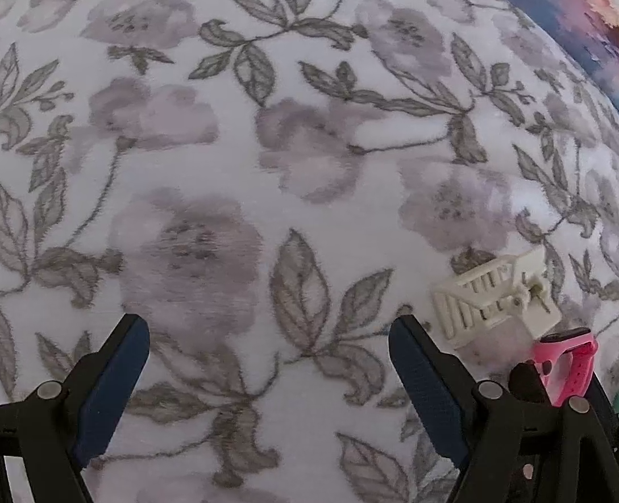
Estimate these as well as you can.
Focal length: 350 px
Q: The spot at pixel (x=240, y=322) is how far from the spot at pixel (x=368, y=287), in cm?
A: 5.8 centimeters
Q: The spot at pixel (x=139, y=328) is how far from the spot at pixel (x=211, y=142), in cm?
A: 9.1 centimeters
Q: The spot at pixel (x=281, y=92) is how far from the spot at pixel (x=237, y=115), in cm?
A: 2.6 centimeters
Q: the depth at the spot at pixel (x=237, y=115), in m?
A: 0.155 meters
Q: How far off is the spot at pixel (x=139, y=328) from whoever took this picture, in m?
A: 0.099 meters
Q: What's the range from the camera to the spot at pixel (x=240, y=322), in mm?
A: 139 millimeters
